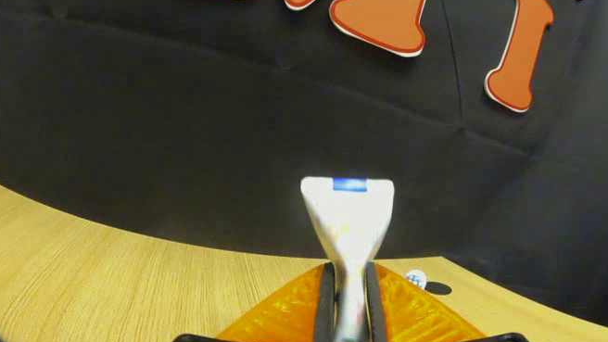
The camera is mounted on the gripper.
Of the spot at pixel x=402, y=150 and the tube at x=348, y=215, the one nearer the lens is the tube at x=348, y=215.
The distance from the camera to the spot at pixel x=113, y=169 minus the distance to the spot at pixel x=167, y=307 comes out to 2.8 in.
The distance between the lens and the spot at pixel x=348, y=24 is 14.1 in.
The range from the camera to the spot at pixel x=253, y=145 is 15.8 in.
A string stretched from the spot at pixel x=348, y=24 to the tube at x=348, y=215 would measure 13.5 in.
The spot at pixel x=113, y=169 and the spot at pixel x=253, y=145 are 8.5 in apart.
From the viewpoint of this photo, the spot at pixel x=205, y=201 is 16.5 in away.
The spot at pixel x=205, y=201 and the spot at pixel x=167, y=307 are 7.4 in apart.
